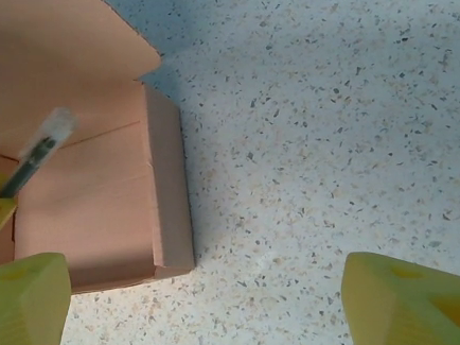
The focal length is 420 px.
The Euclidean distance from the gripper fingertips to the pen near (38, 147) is 5 inches.
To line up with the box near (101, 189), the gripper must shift left.
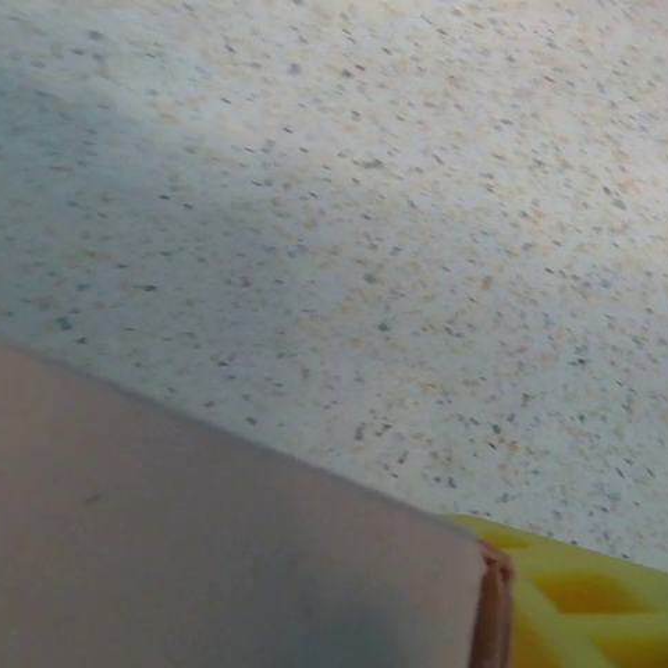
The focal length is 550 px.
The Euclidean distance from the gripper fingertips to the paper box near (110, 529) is 2 inches.
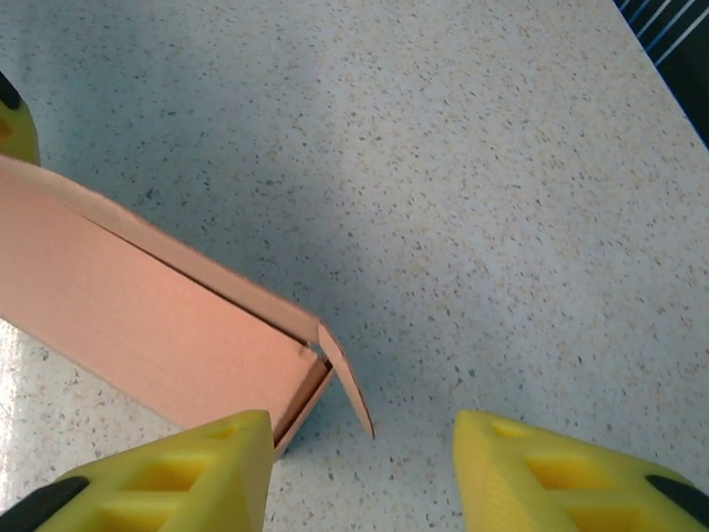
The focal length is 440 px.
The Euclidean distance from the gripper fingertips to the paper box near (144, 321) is 3 inches.
